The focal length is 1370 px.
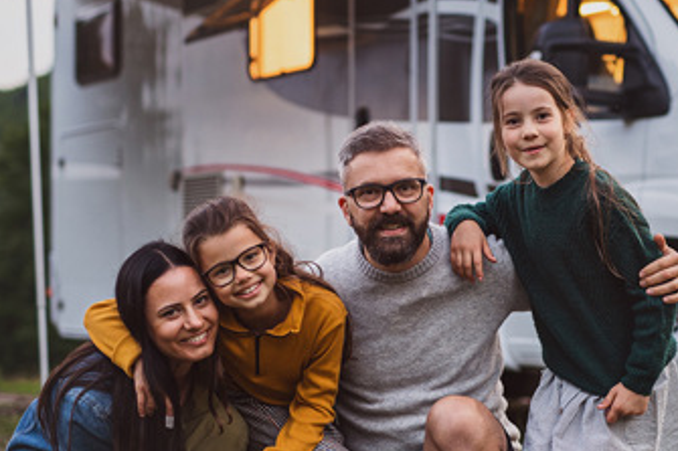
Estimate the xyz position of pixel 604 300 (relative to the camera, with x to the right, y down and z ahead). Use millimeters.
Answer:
(612, 173, 3139)

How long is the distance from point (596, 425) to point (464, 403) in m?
0.30

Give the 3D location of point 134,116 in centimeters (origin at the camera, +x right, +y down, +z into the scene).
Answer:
(-115, -61, 785)

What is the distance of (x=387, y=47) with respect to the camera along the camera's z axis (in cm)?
629

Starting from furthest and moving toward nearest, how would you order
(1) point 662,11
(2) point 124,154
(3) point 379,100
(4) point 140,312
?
(2) point 124,154 → (3) point 379,100 → (1) point 662,11 → (4) point 140,312

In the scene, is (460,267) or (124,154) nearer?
(460,267)

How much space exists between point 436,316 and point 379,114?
10.1ft

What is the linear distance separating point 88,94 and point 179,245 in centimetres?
543

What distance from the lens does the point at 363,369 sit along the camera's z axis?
130 inches

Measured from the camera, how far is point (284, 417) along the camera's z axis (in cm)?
334

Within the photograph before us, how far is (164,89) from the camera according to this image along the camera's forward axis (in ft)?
24.8

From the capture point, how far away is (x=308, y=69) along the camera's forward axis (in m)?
6.59

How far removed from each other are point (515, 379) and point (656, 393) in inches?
146

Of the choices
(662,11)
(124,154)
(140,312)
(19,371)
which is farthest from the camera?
(19,371)

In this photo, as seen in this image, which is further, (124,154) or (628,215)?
(124,154)

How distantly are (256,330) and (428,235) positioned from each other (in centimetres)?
48

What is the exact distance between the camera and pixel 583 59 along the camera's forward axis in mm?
5253

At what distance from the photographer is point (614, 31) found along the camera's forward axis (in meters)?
5.46

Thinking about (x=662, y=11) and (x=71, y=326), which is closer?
(x=662, y=11)

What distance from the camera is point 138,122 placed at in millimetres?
7816

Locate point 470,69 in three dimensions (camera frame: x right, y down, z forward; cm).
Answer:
(57, -68, 597)

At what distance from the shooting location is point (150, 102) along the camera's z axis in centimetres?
771

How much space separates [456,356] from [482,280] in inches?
7.7
